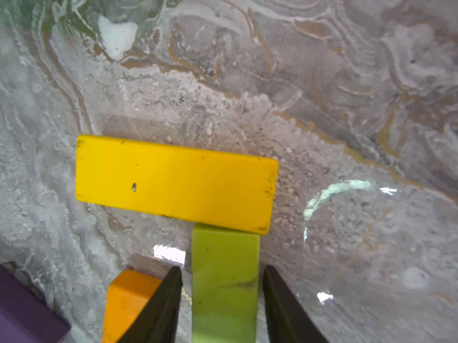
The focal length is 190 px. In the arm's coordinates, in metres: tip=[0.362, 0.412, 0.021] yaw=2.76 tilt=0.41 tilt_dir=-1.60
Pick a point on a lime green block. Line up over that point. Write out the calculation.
Lime green block: pixel (224, 250)
Spot straight below the gripper: (221, 278)
Error right in the picture ≈ 0.002 m
Error up in the picture ≈ 0.018 m
Picture right, in the arm's axes = (cos(yaw), sin(yaw)) = (cos(2.76), sin(2.76)) = (-0.928, 0.372)
Picture up, in the arm's axes = (-sin(yaw), cos(yaw)) = (-0.372, -0.928)
Move = error right × picture right + error up × picture up = 0.002 × (-0.928, 0.372) + 0.018 × (-0.372, -0.928) = (-0.009, -0.016) m
Goal = tip + move = (0.362, 0.412) + (-0.009, -0.016) = (0.353, 0.396) m
Length of the move = √((-0.009)² + (-0.016)²) = 0.018 m
Lined up to begin with (within 0.02 m)? 0.018 < 0.02, so yes
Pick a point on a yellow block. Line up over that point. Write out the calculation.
Yellow block: pixel (209, 187)
Spot straight below the gripper: (221, 278)
Error right in the picture ≈ -0.004 m
Error up in the picture ≈ 0.044 m
Picture right, in the arm's axes = (cos(yaw), sin(yaw)) = (cos(2.76), sin(2.76)) = (-0.928, 0.372)
Picture up, in the arm's axes = (-sin(yaw), cos(yaw)) = (-0.372, -0.928)
Move = error right × picture right + error up × picture up = -0.004 × (-0.928, 0.372) + 0.044 × (-0.372, -0.928) = (-0.013, -0.042) m
Goal = tip + move = (0.362, 0.412) + (-0.013, -0.042) = (0.349, 0.370) m
Length of the move = √((-0.013)² + (-0.042)²) = 0.044 m
Lined up to begin with (within 0.02 m)? 0.044 ≥ 0.02, so no
